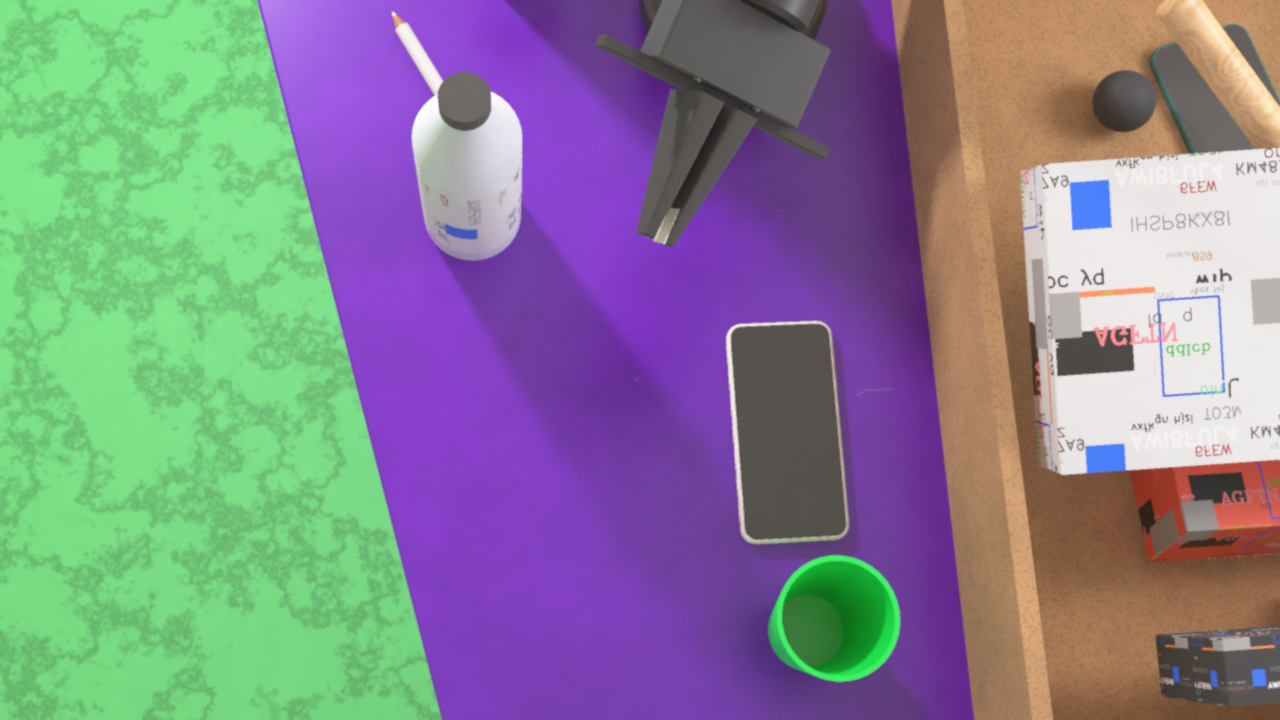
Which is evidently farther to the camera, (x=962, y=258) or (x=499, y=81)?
(x=499, y=81)

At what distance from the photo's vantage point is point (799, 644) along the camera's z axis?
41.44 inches

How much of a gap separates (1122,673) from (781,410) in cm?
27.9

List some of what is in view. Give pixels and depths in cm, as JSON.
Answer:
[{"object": "ball", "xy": [1124, 101], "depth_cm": 111.7}, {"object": "phone", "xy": [786, 433], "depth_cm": 108.0}]

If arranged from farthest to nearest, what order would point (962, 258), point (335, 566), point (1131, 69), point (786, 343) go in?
point (335, 566) > point (1131, 69) > point (786, 343) > point (962, 258)

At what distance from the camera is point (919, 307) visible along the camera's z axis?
1.116m

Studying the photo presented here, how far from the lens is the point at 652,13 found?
111.5 centimetres

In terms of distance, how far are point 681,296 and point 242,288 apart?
0.981 meters

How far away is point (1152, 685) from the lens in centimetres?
106.5

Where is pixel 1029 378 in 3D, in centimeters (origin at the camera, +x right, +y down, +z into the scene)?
(26.3, 1.3, 110.7)

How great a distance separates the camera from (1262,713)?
1.066 metres

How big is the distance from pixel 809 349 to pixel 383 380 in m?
0.283

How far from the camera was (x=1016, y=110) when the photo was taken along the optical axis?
115.2 centimetres

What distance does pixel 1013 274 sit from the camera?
3.687 ft

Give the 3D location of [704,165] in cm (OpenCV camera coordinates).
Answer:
(3.1, -9.3, 78.0)

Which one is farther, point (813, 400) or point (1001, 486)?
point (813, 400)

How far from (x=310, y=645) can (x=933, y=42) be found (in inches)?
43.58

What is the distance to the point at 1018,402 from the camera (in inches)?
43.41
